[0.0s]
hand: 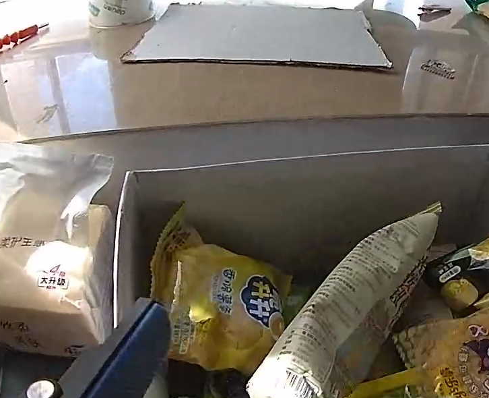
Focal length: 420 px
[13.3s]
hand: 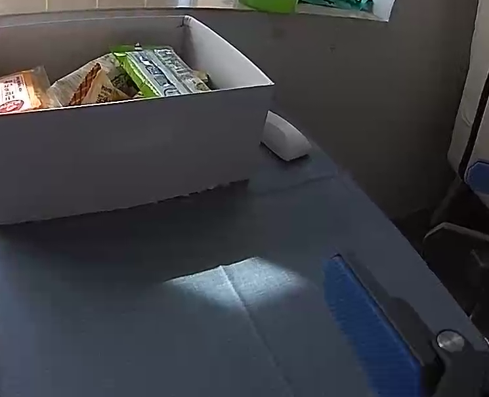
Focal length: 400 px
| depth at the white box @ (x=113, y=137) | 31.6 cm |
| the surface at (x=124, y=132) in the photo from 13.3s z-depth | 31.8 cm |
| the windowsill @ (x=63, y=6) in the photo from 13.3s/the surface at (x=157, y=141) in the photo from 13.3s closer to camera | The surface at (x=157, y=141) in the photo from 13.3s |
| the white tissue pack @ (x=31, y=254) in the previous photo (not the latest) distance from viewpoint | 25.5 cm |
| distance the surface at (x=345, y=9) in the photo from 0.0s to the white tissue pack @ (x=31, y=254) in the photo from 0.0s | 50.1 cm |
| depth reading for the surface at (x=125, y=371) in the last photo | 26.1 cm |
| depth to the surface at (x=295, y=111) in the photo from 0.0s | 32.2 cm |
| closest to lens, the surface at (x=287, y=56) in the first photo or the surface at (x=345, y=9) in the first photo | The surface at (x=287, y=56) in the first photo |
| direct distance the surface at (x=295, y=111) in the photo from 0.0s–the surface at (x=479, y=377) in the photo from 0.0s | 23.3 cm |
